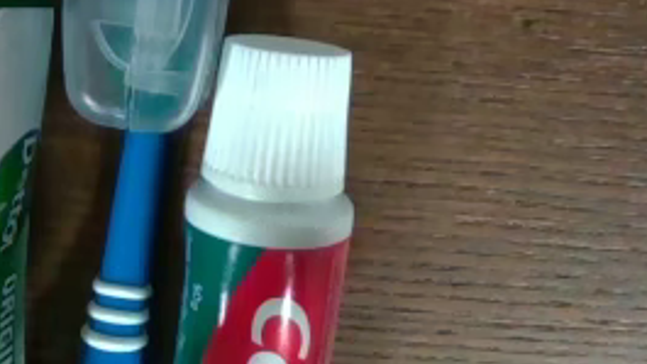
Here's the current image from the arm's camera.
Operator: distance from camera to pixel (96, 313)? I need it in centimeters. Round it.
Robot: 11 centimeters
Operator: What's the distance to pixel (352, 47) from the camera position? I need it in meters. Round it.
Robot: 0.11 meters
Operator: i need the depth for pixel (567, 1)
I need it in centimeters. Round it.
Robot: 11 centimeters
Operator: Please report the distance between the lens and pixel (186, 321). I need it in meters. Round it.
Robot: 0.10 meters
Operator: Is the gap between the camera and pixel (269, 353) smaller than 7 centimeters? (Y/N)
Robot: N
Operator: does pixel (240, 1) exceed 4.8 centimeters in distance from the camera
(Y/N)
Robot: Y
